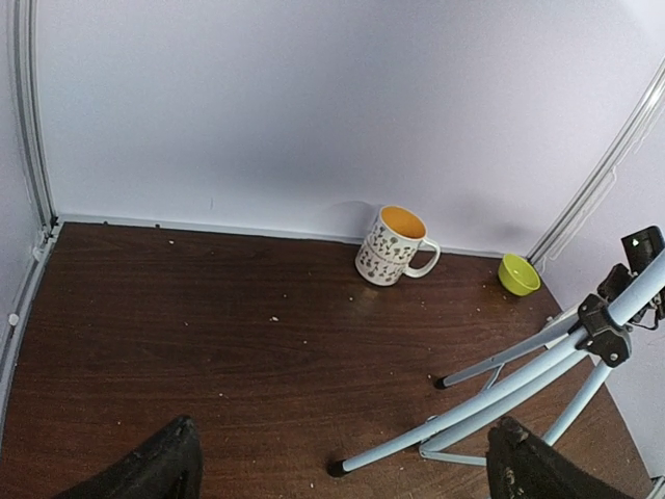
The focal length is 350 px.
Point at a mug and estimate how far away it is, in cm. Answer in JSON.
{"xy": [402, 243], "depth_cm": 54.6}
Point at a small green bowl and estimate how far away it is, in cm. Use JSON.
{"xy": [521, 278], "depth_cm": 78.1}
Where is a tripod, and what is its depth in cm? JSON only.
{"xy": [592, 330], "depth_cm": 20.1}
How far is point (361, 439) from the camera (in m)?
0.406
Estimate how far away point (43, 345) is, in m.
0.326
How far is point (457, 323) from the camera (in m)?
0.619
